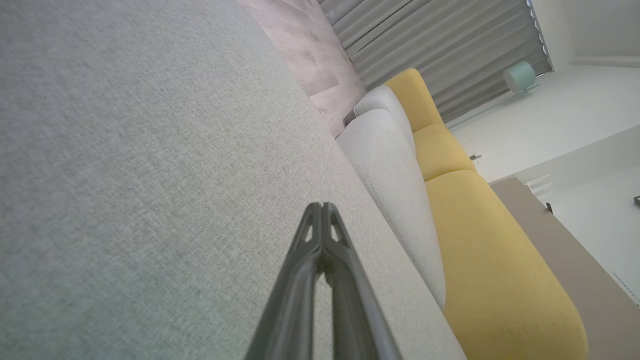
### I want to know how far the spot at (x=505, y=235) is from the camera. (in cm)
94.9 cm

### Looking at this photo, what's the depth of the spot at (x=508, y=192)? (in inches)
62.3 in

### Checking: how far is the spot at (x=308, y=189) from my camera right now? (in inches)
9.7 in

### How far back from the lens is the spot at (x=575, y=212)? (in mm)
1442 mm

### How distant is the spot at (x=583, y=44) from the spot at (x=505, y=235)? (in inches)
124.9 in

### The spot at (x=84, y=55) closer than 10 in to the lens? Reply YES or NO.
YES

